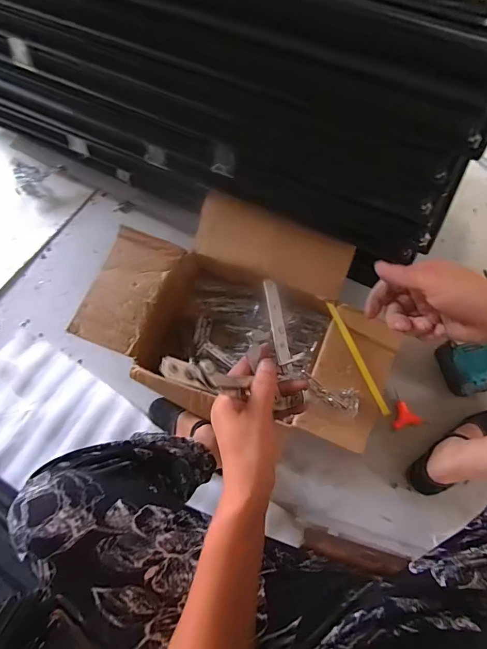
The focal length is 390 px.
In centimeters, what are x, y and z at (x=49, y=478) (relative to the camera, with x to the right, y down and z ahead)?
(-20.0, 15.9, 41.1)

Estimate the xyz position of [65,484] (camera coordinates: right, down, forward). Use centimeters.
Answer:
(-17.9, 16.2, 40.0)

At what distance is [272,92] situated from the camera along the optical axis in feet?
1.87

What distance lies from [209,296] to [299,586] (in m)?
0.64

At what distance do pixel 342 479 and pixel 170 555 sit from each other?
517mm

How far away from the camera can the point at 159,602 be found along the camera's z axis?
1.222 ft

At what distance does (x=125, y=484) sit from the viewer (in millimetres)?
425

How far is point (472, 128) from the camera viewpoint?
1.487ft

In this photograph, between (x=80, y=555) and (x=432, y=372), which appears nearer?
(x=80, y=555)

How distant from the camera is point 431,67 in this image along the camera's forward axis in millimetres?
423

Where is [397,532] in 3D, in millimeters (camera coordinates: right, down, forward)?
(318, 428, 783)

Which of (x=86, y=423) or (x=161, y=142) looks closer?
(x=161, y=142)

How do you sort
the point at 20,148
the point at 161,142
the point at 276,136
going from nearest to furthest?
the point at 276,136 < the point at 161,142 < the point at 20,148

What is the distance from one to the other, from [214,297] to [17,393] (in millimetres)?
517

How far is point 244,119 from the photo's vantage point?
2.096ft

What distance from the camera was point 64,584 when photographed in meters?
0.38

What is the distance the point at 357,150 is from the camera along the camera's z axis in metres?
0.57

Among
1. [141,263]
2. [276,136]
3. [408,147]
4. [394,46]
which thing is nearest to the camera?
[394,46]

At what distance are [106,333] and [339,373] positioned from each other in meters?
0.48

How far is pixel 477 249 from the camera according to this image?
3.427ft

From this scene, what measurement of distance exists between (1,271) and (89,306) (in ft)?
1.38

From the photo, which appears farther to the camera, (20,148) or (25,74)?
(20,148)

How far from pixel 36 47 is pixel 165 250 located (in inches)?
16.59
